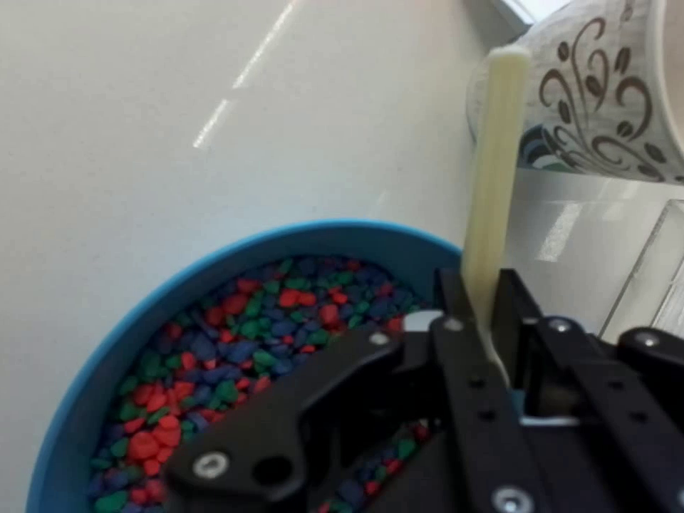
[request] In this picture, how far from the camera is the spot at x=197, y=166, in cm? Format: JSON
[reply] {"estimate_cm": 20.7}
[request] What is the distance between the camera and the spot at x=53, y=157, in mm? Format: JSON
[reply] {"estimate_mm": 191}
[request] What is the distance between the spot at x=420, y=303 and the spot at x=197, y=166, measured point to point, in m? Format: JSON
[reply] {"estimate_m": 0.103}
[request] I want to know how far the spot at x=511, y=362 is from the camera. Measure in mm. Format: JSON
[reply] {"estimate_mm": 140}
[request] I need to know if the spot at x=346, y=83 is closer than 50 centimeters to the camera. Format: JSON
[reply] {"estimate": true}
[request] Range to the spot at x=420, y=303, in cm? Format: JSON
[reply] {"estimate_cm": 21.1}
